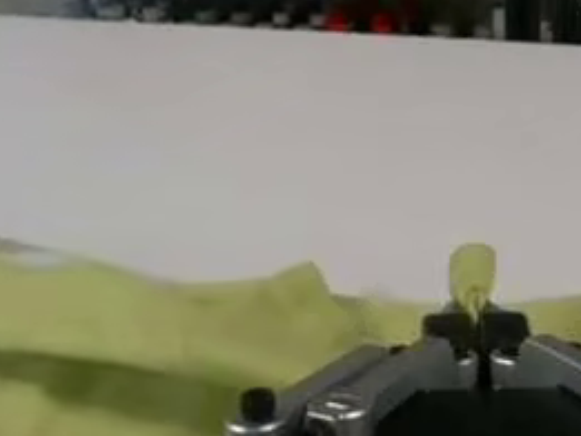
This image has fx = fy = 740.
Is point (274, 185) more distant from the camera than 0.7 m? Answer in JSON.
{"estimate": false}
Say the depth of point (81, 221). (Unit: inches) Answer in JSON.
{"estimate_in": 16.3}
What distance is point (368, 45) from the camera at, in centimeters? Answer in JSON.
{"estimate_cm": 57.5}
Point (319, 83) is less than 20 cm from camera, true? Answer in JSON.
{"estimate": false}
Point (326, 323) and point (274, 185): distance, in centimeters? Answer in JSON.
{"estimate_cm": 12.4}
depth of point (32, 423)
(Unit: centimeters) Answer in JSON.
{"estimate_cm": 30.4}
